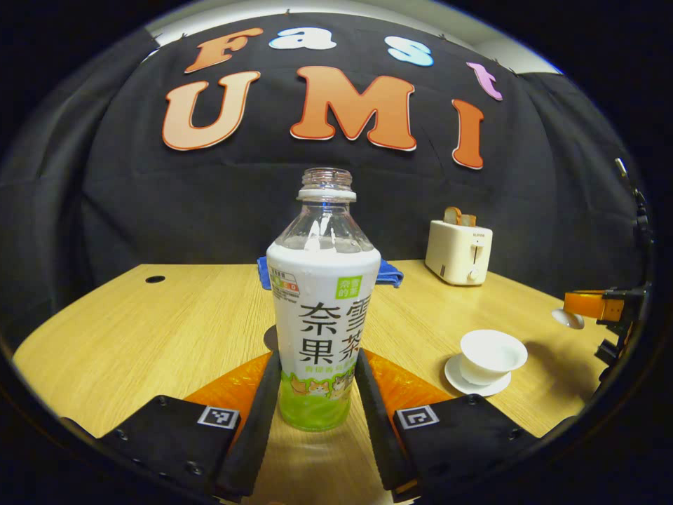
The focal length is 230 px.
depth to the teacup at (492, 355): 16.2 centimeters
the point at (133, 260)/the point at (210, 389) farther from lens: the point at (133, 260)
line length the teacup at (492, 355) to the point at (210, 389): 24.0 centimeters
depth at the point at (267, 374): 10.5 centimeters
